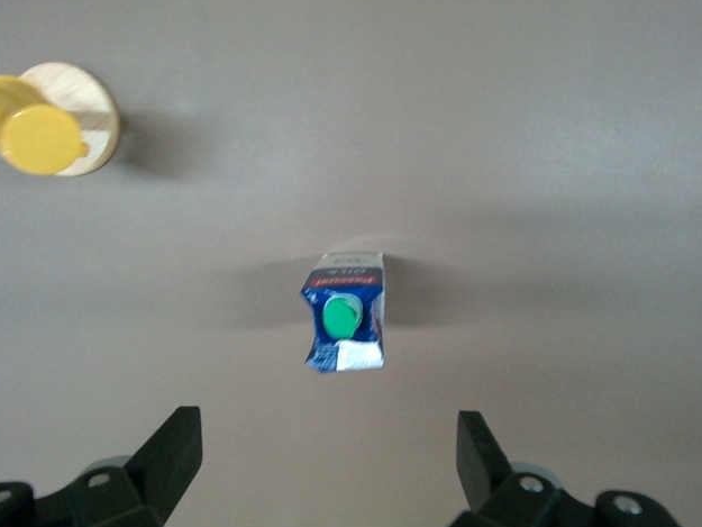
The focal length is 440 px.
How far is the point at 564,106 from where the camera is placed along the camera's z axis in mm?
510

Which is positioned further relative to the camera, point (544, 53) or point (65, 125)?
point (544, 53)

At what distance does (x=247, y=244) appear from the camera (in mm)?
557

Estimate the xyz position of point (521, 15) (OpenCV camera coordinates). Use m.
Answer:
(0.195, -0.284, 0.495)

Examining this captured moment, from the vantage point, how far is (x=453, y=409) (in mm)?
586

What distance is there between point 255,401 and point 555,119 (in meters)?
0.527

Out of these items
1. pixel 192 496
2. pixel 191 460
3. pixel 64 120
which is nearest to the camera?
pixel 191 460

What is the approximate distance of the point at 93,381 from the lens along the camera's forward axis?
60.1 cm

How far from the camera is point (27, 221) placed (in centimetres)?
56.4

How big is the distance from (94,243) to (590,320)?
65.0 centimetres

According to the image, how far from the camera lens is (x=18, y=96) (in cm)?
39.6

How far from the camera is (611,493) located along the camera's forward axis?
98mm

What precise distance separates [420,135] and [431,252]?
0.143 metres

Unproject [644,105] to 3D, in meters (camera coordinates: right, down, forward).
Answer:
(0.345, -0.187, 0.506)

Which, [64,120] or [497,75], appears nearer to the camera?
[64,120]

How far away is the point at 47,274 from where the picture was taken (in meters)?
0.576

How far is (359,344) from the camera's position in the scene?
365 millimetres

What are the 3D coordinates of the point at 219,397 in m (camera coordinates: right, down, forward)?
(-0.181, 0.184, 0.598)

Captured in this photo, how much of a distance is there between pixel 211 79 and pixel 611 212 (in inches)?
20.17

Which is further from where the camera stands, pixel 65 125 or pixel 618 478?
pixel 618 478

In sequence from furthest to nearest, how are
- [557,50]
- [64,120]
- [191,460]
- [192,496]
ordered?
[192,496], [557,50], [64,120], [191,460]

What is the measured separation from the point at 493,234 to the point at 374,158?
0.175 m

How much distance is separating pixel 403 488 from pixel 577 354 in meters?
0.304
